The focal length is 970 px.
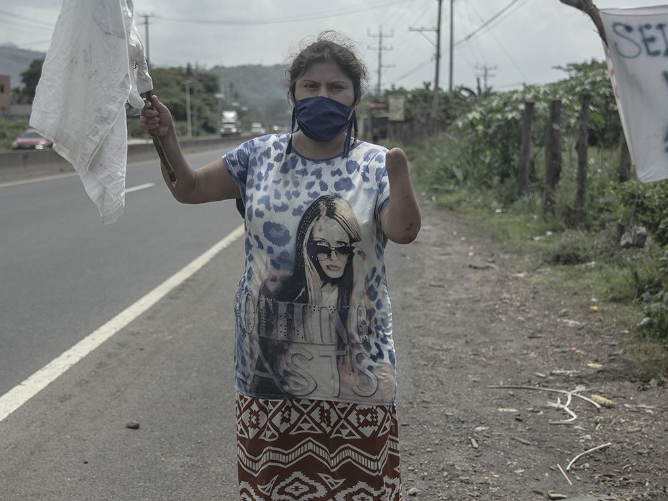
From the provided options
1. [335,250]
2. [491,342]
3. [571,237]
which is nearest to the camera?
[335,250]

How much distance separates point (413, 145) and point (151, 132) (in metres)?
36.7

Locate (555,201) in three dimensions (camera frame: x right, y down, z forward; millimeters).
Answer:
(2895, -640, 12856)

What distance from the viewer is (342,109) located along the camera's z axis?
109 inches

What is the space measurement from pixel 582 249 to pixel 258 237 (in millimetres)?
7747

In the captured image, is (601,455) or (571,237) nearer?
(601,455)

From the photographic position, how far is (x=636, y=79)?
5.52 metres

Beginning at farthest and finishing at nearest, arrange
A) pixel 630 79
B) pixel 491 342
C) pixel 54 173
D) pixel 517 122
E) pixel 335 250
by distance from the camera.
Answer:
pixel 54 173 → pixel 517 122 → pixel 491 342 → pixel 630 79 → pixel 335 250

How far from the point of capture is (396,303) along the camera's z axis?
823cm

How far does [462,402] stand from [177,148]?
2.89m

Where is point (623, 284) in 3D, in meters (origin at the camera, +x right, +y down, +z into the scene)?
(2.34, 0.27, 7.98)

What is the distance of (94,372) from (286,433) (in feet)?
10.1

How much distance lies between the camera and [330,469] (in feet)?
9.40

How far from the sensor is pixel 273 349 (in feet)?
9.08

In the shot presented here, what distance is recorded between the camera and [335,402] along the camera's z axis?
9.21 ft

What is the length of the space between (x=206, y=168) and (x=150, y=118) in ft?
0.85

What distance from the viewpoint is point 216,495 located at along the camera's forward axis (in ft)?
12.8

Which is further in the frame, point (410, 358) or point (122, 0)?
point (410, 358)

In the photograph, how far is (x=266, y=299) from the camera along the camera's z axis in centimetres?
276

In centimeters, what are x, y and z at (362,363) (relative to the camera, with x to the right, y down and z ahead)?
(8, 32, 277)

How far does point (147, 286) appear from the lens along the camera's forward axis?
8.48m

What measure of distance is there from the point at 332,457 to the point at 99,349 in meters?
3.64

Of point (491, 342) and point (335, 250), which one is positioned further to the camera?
point (491, 342)
